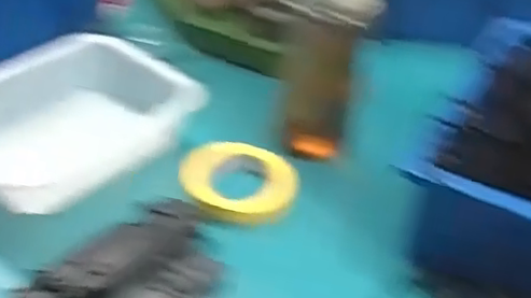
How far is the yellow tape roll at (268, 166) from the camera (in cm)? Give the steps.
Edge pixels: (179, 182), (299, 182)
True span ≈ 12.2 cm
Span in the image = 299 − 179 = 120 px
Focal length ≈ 690 px
Distance from the camera = focal length × true span / span in the image = 690 × 12.2 / 120 = 70.2 cm
